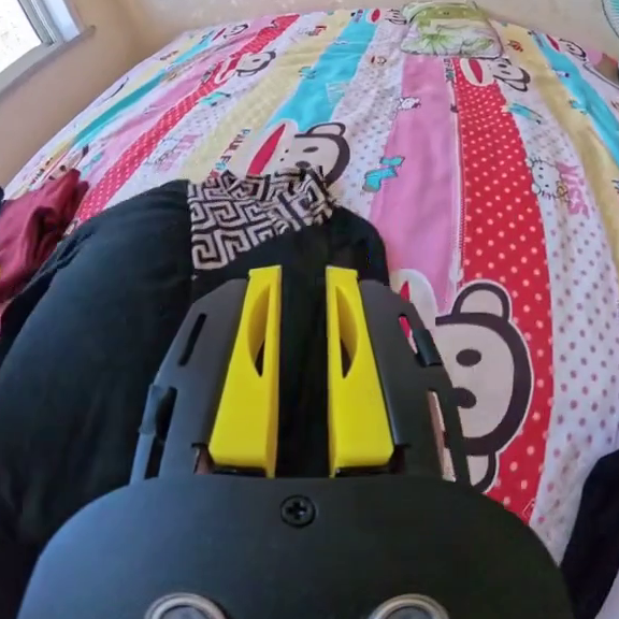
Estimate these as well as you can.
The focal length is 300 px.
The spot at (514, 182) appears at a camera distance of 302 millimeters.
In this image, the spot at (415, 147) is behind the spot at (494, 398) by roughly 145 millimeters.
When the spot at (505, 312) and the spot at (445, 100) are compared by camera distance, the farther is the spot at (445, 100).
In this image, the depth of the spot at (379, 147) is roughly 371 millimeters.
From where the picture was taken, the spot at (548, 220) is about 269 millimeters away.
